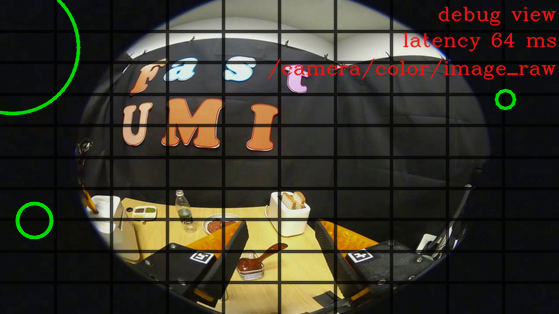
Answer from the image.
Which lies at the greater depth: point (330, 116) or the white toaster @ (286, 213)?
I'd go with point (330, 116).
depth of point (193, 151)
Looks like 70.3 centimeters.
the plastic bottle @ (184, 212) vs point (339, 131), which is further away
Point (339, 131), I'd say.
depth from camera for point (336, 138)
Depth: 105.7 centimeters.
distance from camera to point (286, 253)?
I'd say 41.5 centimeters.
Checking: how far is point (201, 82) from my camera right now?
Roughly 63.1 centimeters.
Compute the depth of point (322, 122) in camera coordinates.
About 102.6 centimeters from the camera.
